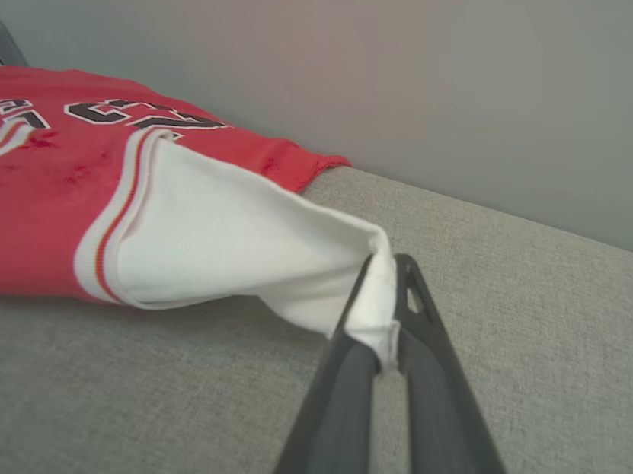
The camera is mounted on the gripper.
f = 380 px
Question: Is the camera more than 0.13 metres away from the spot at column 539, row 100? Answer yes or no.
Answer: yes

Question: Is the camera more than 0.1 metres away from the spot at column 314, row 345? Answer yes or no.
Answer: yes

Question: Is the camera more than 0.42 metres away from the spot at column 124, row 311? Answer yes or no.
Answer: no

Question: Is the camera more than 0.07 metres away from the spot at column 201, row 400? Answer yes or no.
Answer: yes

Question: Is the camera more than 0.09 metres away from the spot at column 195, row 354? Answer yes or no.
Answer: yes

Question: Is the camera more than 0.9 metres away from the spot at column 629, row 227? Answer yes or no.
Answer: no

